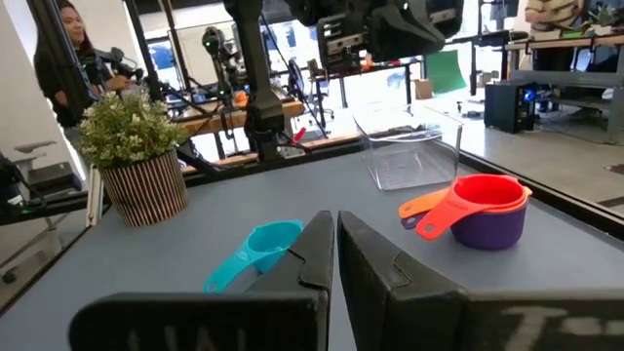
**Find how much the handle seen at (244, 257) is above or below the end effector axis, per the wrist camera. (Unit: cm) Count up as positive.**
-14.6

**Before approaching the blue measuring cup seen at (271, 238), how far must I move horizontally and vertically to be lined up in cm? Count left and up as positive.**
(6.1, -15.3)

**By how much, and which way, is the purple cup seen at (488, 230) off to the side of the gripper in cm? Count left as positive.**
-18.9

